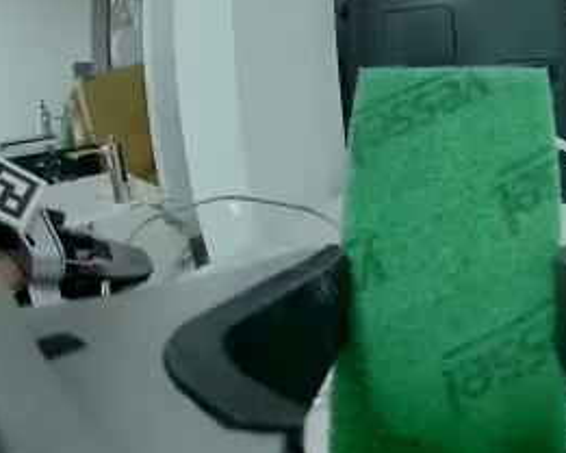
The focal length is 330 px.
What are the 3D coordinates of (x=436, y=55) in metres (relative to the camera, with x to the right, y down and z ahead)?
(0.273, -0.315, 0.513)

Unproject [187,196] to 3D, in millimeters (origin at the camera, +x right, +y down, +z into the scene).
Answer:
(-393, -110, 1485)

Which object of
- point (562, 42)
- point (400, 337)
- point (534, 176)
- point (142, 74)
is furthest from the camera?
point (142, 74)

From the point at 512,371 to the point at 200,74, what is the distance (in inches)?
23.58

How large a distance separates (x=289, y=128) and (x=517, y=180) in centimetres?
52.4

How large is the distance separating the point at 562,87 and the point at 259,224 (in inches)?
23.59

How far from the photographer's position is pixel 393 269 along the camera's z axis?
99 mm

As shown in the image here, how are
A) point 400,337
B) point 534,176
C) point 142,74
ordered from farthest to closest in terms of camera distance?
point 142,74 > point 400,337 > point 534,176

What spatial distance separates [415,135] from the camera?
0.301 feet

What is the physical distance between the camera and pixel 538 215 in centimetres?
7.8

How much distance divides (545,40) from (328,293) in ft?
2.03

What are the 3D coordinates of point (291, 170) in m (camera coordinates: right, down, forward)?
(0.013, -0.096, 0.599)

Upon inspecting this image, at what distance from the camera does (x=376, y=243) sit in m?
0.10

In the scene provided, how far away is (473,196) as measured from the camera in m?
0.09

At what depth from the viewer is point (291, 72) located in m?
0.55

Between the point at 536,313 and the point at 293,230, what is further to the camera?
the point at 293,230

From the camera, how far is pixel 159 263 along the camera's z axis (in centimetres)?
80.2

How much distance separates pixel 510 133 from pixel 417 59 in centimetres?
57.6

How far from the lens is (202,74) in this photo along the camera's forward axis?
556mm

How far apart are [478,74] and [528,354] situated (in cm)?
8.8

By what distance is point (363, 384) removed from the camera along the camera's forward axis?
4.15 inches

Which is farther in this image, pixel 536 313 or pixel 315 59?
pixel 315 59
